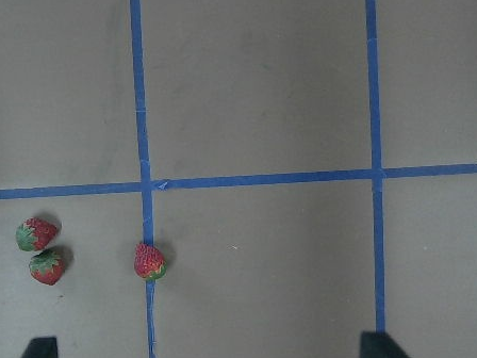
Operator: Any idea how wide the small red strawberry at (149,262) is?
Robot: 1.1 inches
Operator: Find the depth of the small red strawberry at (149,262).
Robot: 19.0 inches
